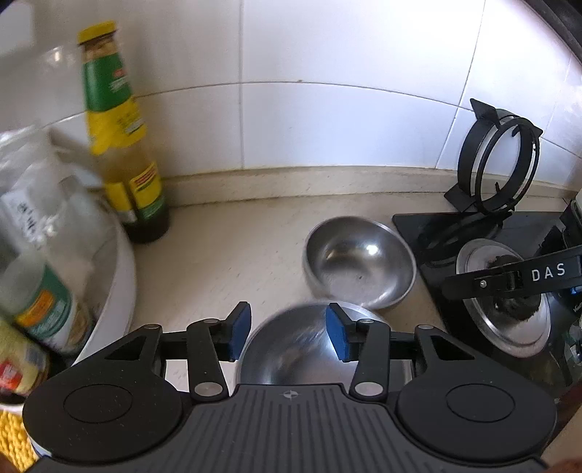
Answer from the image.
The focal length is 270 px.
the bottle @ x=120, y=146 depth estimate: 0.214 m
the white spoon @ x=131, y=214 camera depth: not in this picture
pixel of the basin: x=120, y=277
